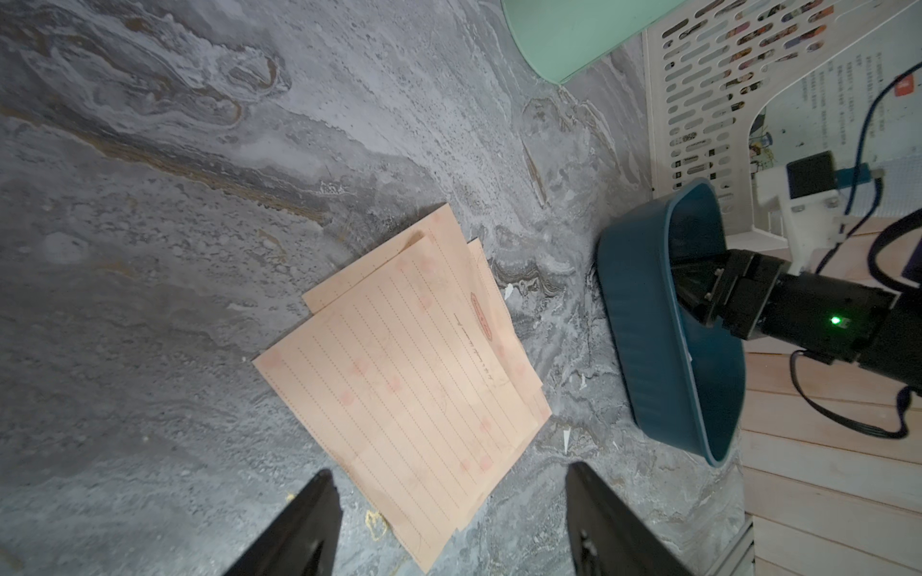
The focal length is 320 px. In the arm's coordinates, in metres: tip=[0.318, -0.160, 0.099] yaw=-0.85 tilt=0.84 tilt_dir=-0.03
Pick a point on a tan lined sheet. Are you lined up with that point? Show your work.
Tan lined sheet: at (389, 375)
Going straight down, the gripper lands at: (351, 417)
Gap right in the picture ~ 0.019 m
Gap up in the picture ~ 0.019 m
Picture right, in the arm's axes = (cos(yaw), sin(yaw)) = (cos(-0.85), sin(-0.85)) = (0.660, -0.751)
Picture up, in the arm's axes = (-sin(yaw), cos(yaw)) = (0.751, 0.660)
Move = gap right * picture right + gap up * picture up = 0.019 * (0.660, -0.751) + 0.019 * (0.751, 0.660) = (0.027, -0.002) m
Target = tip + move = (0.318, -0.160) + (0.027, -0.002) = (0.345, -0.162) m
Distance to move = sqrt(0.027**2 + (-0.002)**2) = 0.027 m
Lined up (within 0.02 m)? 0.027 >= 0.02, so no
